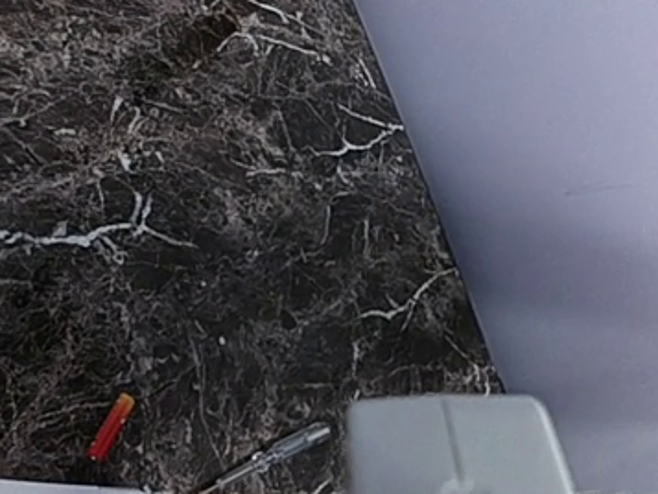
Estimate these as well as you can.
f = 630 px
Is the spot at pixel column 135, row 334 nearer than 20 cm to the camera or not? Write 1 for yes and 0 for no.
0
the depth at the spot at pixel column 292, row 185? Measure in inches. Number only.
21.2
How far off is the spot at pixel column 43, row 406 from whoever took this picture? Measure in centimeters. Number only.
31.2
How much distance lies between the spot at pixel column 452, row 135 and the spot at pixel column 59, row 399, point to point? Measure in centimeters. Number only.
58.8
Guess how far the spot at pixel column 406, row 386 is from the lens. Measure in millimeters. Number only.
558
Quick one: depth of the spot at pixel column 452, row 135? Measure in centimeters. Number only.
77.5
